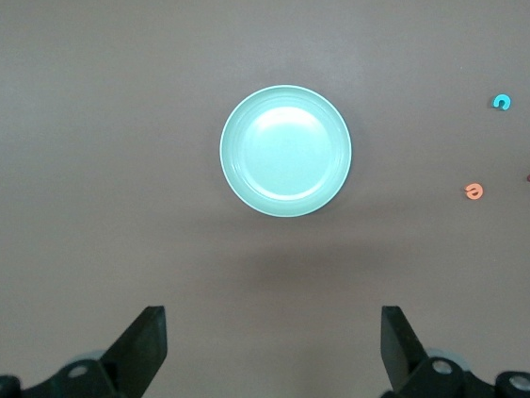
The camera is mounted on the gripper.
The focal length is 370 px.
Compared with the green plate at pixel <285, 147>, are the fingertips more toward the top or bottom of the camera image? Bottom
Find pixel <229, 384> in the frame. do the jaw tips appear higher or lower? Higher
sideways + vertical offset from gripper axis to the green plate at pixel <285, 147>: Left: 0.9 cm, up: 7.0 cm
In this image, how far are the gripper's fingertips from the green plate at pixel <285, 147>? Approx. 41.5 cm
